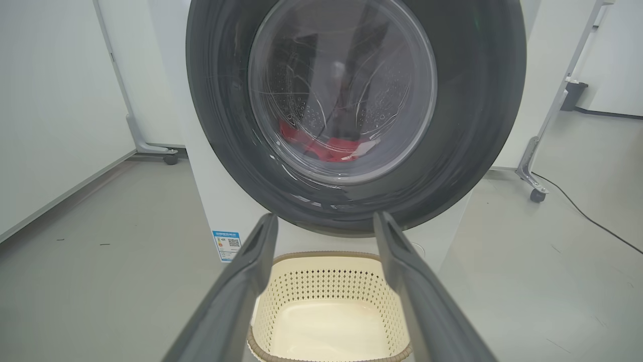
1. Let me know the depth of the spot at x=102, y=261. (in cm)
65.5
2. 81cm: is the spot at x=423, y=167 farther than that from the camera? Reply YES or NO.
NO
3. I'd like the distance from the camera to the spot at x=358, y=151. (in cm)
45.3
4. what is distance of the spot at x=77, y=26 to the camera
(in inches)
29.3
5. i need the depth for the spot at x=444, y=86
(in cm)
36.6
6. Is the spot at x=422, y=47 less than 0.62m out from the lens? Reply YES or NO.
YES
